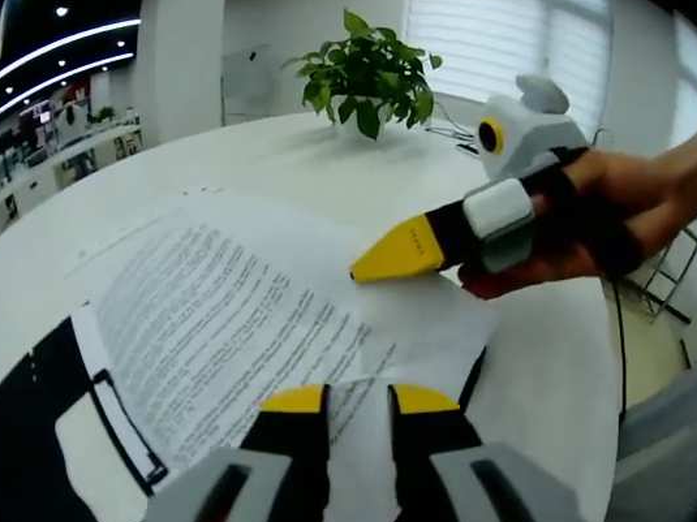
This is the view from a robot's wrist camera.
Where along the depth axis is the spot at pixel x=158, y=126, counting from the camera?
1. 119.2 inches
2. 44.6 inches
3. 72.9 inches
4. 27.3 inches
3
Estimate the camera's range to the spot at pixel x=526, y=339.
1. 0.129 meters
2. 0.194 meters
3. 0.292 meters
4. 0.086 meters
2
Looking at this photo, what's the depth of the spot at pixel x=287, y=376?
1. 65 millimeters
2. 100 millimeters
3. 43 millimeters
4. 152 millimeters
4
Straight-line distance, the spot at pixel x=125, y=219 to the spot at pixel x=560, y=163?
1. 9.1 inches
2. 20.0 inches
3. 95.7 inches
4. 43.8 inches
2
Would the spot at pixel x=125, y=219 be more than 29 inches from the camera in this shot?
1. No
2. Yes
1
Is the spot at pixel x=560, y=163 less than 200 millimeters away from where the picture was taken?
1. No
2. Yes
2
